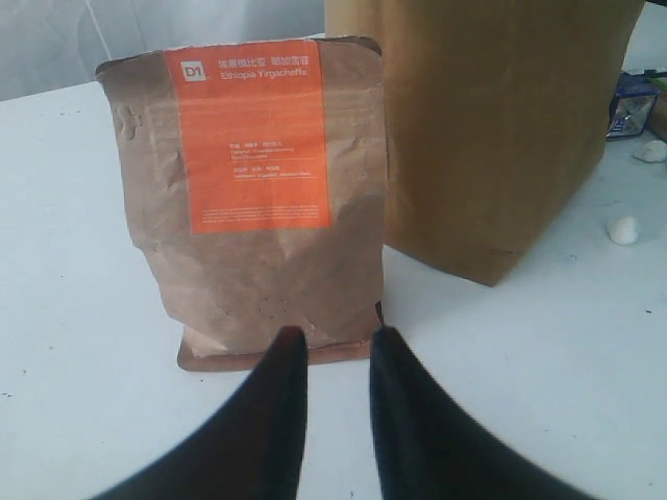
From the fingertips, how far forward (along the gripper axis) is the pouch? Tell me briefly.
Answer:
12.9 cm ahead.
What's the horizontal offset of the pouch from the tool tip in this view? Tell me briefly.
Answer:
Probably 3.9 cm left.
